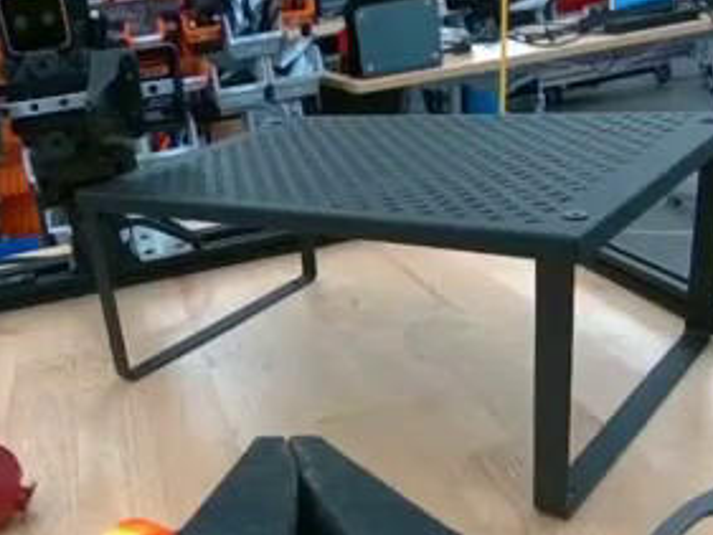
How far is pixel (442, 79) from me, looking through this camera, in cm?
244.9
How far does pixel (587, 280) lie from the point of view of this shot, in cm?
65.3
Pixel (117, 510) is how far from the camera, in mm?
411
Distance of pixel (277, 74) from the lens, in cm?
238.8
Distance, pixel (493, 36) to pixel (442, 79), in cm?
42.1
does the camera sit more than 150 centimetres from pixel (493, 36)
yes
